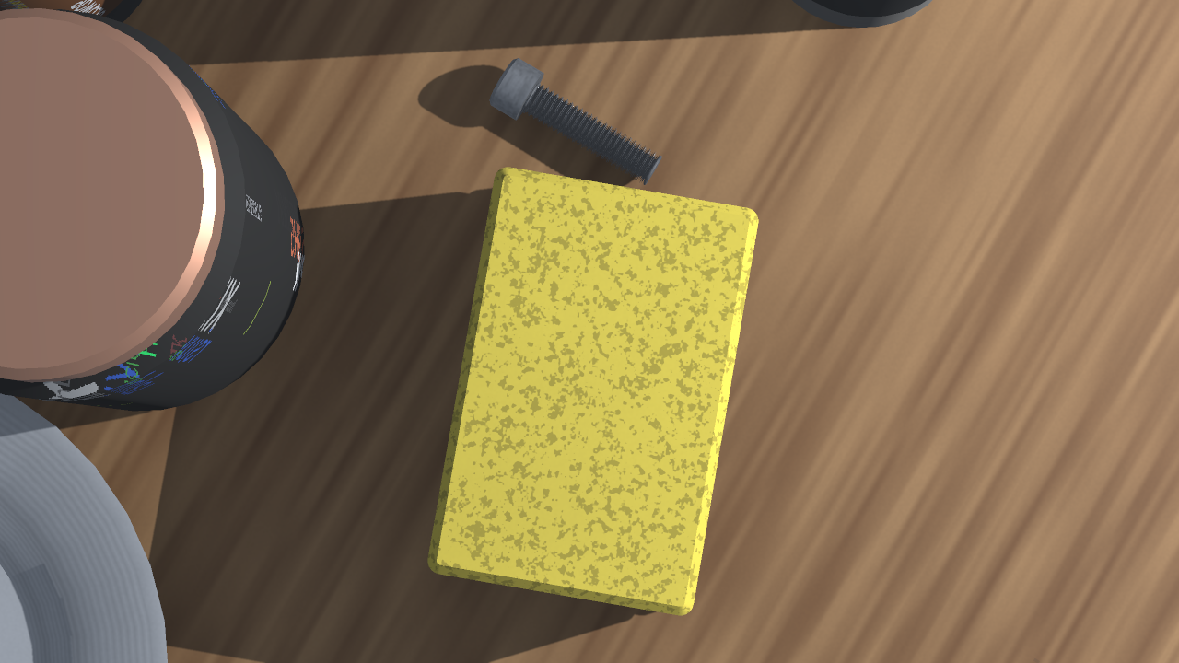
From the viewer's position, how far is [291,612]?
1.980 ft

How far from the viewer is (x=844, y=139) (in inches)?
23.99

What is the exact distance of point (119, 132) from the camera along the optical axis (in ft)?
1.57

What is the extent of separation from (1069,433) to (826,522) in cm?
5.9

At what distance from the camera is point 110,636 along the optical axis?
0.59 meters

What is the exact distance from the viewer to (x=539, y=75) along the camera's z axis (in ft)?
1.97

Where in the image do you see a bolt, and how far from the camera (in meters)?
[566,119], 0.601 meters

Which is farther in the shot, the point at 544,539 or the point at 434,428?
the point at 434,428

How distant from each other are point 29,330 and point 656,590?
0.505 ft

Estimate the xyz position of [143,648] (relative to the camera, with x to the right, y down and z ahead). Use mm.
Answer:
(-98, 70, 588)

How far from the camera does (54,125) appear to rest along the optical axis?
0.48 metres

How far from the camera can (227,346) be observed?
1.784 feet

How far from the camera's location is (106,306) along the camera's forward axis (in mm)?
477

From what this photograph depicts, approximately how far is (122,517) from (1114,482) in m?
0.22

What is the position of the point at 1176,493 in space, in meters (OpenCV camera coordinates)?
(0.133, 0.037, 0.605)

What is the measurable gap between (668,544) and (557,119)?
10.3cm

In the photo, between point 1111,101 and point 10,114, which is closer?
point 10,114

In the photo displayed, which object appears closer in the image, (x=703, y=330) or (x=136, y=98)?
(x=136, y=98)
